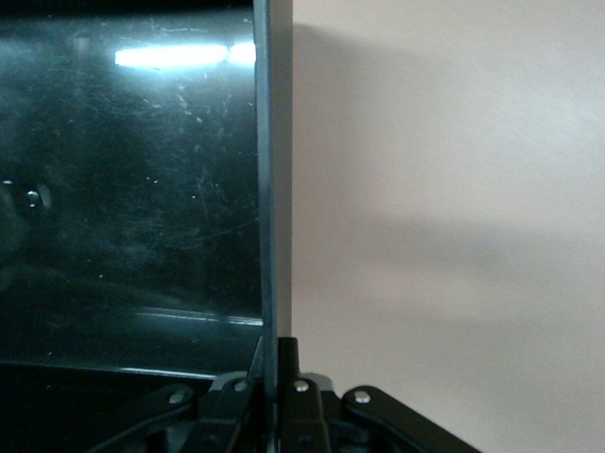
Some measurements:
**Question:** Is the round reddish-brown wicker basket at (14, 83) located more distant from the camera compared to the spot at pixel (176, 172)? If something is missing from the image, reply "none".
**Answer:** none

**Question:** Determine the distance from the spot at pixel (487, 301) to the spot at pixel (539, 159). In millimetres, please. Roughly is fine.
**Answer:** About 99 mm.

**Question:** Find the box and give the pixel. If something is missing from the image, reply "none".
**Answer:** (268, 169)

